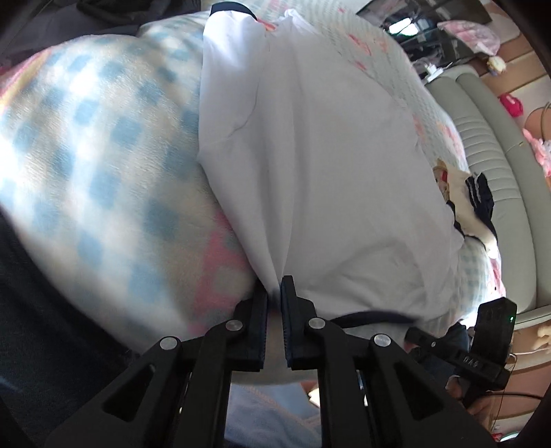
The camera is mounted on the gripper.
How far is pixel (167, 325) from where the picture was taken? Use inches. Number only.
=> 3.2
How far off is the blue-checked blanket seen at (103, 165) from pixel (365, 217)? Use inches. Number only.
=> 7.1
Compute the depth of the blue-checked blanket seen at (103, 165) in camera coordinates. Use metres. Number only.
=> 0.070
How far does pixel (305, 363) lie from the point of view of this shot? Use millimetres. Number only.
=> 67
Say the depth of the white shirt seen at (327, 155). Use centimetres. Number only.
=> 15.9
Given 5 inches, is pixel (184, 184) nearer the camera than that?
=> Yes
